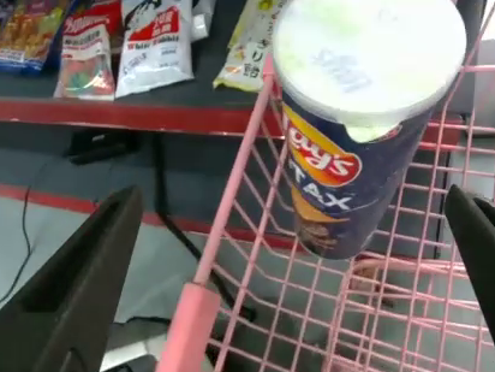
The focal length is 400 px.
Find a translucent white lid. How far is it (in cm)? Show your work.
Location: (368, 49)
Opposite edges: (275, 68), (459, 68)
Size in pixels = 459 - 275 = 184 px
Actual size ≈ 6.3 cm
Depth = focal length × actual size / size in pixels = 400 × 6.3 / 184 = 13.7 cm
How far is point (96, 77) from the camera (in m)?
0.628
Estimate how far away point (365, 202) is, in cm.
20.4
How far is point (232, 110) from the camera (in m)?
0.543
